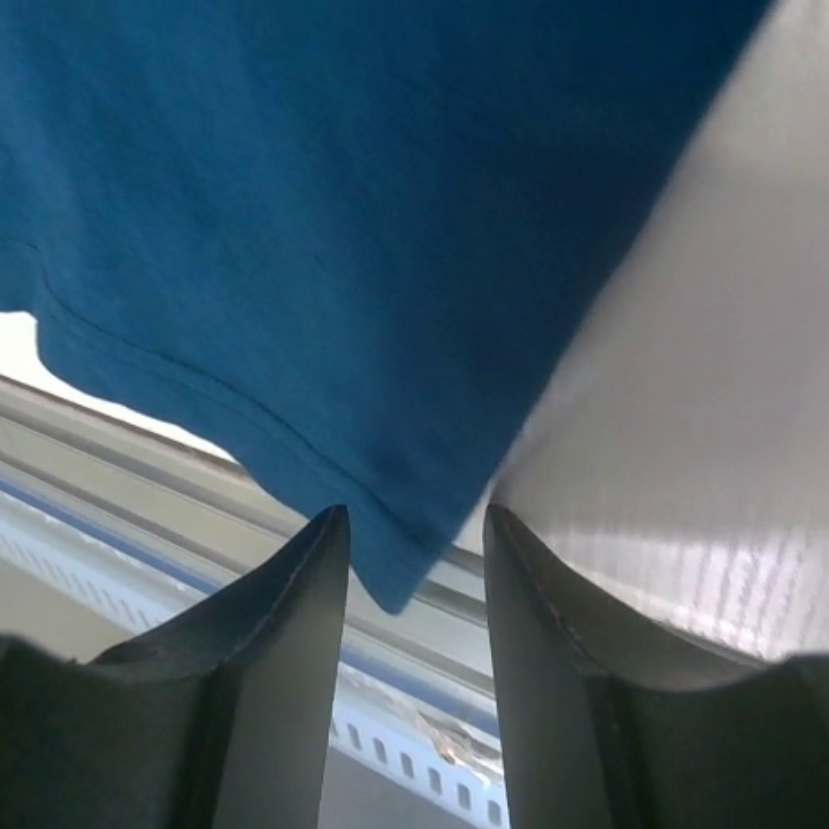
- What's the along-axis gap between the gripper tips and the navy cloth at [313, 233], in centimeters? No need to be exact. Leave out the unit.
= 3
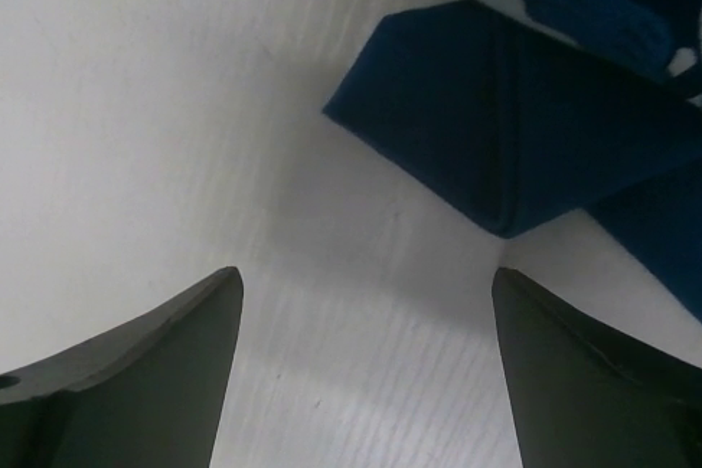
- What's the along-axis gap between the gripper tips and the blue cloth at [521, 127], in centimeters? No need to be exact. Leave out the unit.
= 3
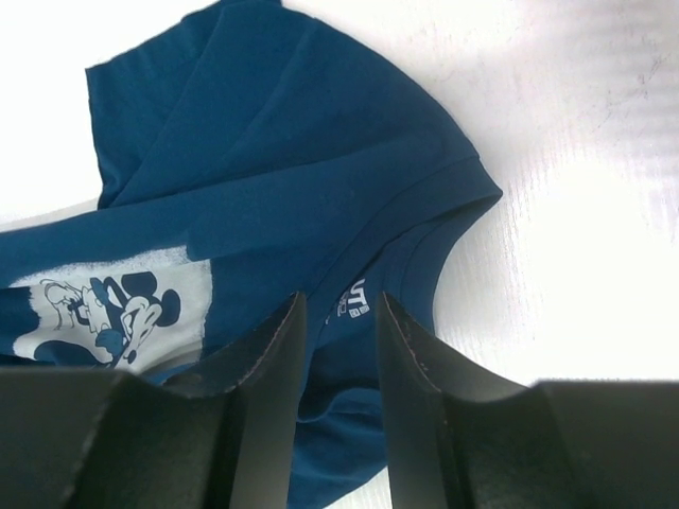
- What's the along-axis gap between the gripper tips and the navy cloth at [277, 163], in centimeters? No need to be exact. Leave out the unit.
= 12
